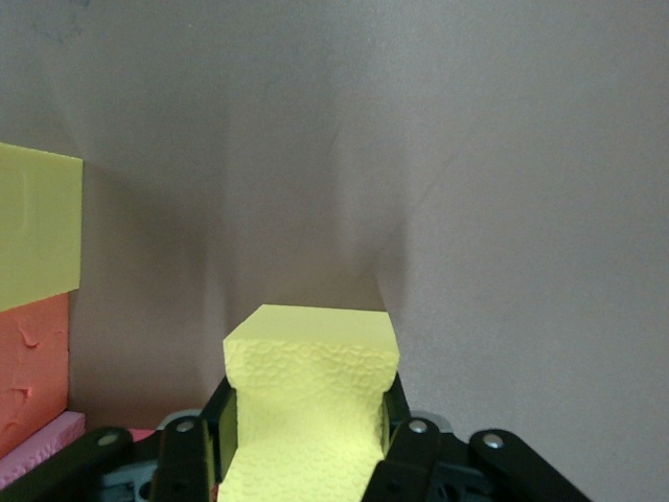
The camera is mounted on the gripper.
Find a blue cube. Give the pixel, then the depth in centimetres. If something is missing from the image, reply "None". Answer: None
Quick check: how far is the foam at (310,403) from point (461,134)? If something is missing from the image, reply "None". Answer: Straight line: 13.3 centimetres.
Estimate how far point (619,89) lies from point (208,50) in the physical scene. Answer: That's roughly 18.7 centimetres.
